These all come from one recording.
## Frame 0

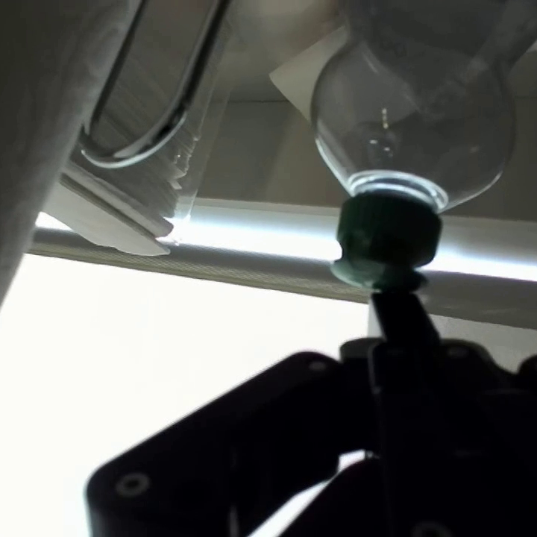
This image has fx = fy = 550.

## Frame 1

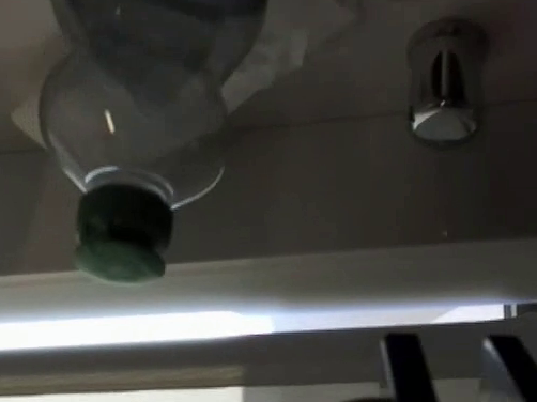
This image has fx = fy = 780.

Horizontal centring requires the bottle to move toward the right.
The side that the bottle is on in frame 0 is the right.
